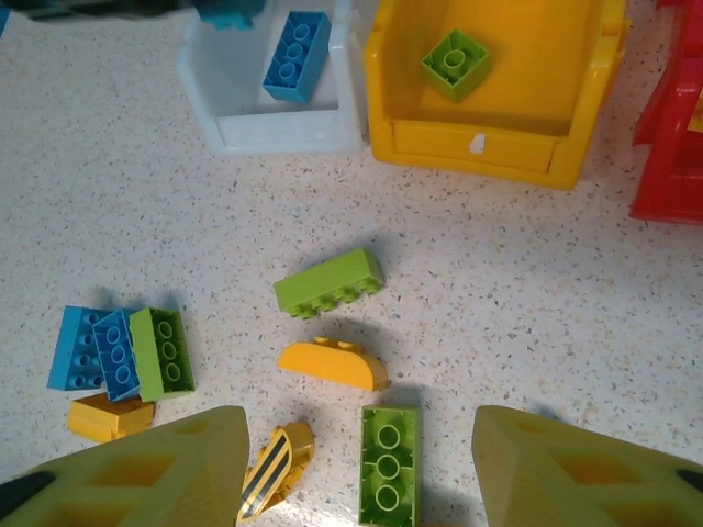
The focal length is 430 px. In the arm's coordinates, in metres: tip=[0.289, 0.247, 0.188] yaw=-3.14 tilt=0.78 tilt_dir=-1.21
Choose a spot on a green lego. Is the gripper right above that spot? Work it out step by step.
Green lego: at (456, 64)
Where the gripper would land: (456, 397)
Error right in the picture ≈ 0.016 m
Error up in the picture ≈ 0.211 m
Picture right, in the arm's axes = (cos(yaw), sin(yaw)) = (cos(-3.14), sin(-3.14)) = (-1.000, -0.002)
Picture up, in the arm's axes = (-sin(yaw), cos(yaw)) = (0.002, -1.000)
Move = error right × picture right + error up × picture up = 0.016 × (-1.000, -0.002) + 0.211 × (0.002, -1.000) = (-0.016, -0.211) m
New position = tip + move = (0.289, 0.247) + (-0.016, -0.211) = (0.273, 0.036) m
Distance to move = √((-0.016)² + (-0.211)²) = 0.212 m
Lined up (within 0.02 m)? 0.212 ≥ 0.02, so no
